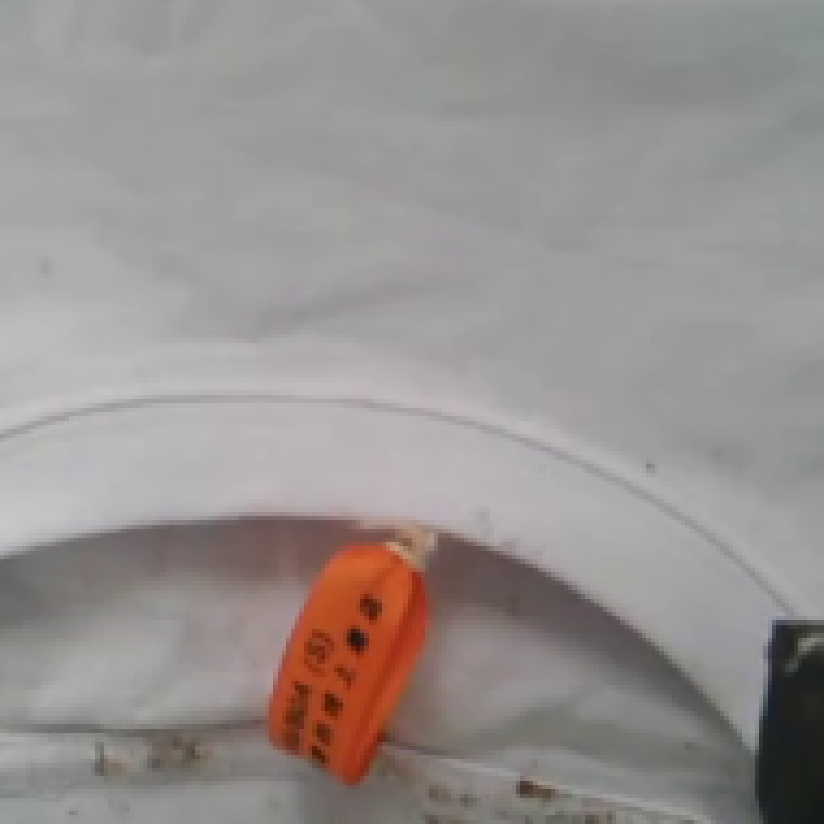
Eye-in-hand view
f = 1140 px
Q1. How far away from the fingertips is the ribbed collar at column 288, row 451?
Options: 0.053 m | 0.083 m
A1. 0.053 m

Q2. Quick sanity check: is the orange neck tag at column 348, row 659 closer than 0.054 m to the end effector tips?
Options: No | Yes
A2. Yes

